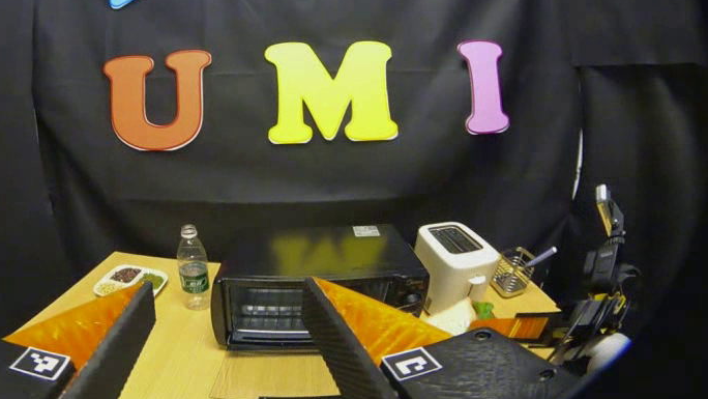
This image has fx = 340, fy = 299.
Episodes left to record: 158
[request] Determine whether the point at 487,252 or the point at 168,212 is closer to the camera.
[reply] point at 487,252
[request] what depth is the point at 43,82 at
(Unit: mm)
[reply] 568
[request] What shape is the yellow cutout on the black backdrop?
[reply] The letter M
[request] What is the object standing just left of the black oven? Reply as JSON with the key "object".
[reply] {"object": "plastic bottle"}
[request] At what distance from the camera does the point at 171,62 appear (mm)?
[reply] 703
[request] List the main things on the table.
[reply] Divided dish, bottle, toaster oven, white toaster, wire basket
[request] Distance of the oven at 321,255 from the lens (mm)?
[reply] 554
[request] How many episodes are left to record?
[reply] 158 episodes
